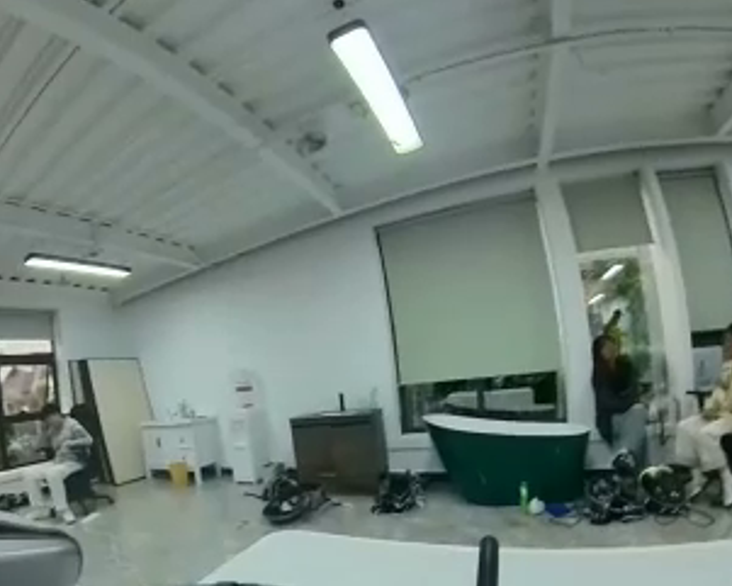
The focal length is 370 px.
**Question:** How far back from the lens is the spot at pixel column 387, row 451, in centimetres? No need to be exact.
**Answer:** 331 cm

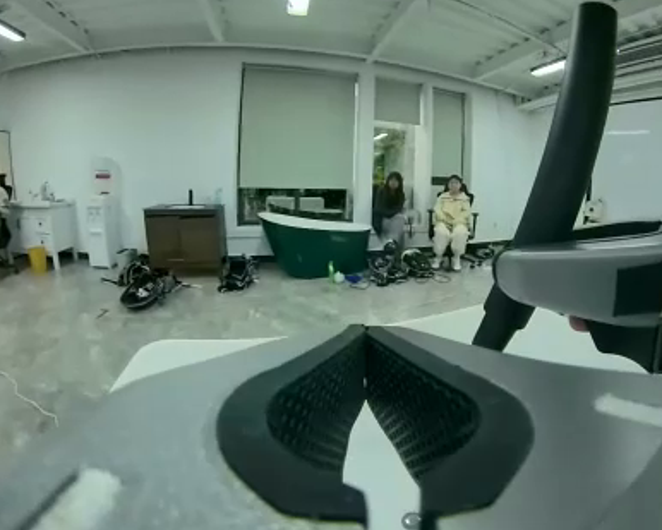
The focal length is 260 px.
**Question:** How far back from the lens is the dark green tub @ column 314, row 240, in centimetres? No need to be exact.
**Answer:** 256 cm

